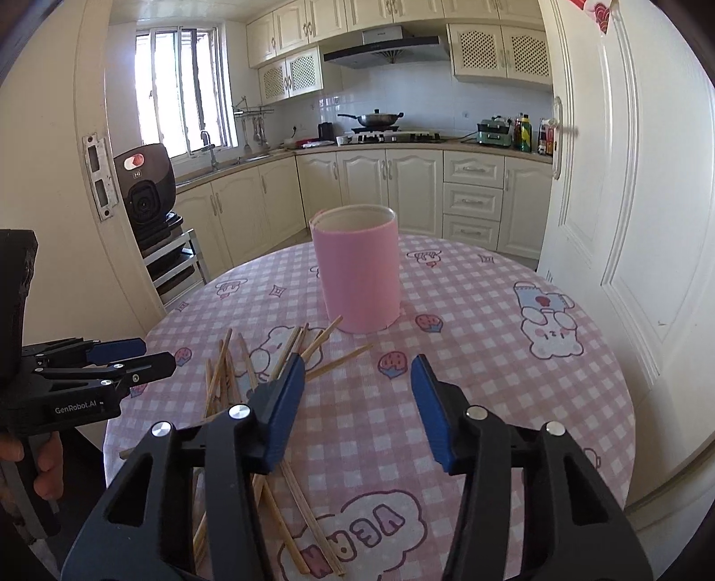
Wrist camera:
Q: With the gripper camera view in mind, would the pink cup @ <353, 238> be wider than 5.8 centimetres?
A: Yes.
Q: In the camera's frame, what displacement brings the chopstick @ <338, 362> to where the pink cup @ <353, 238> is? Give left/right, up/down and forward/back. (in centimeters)
A: Right: 1.3 centimetres, up: 10.4 centimetres and back: 2.2 centimetres.
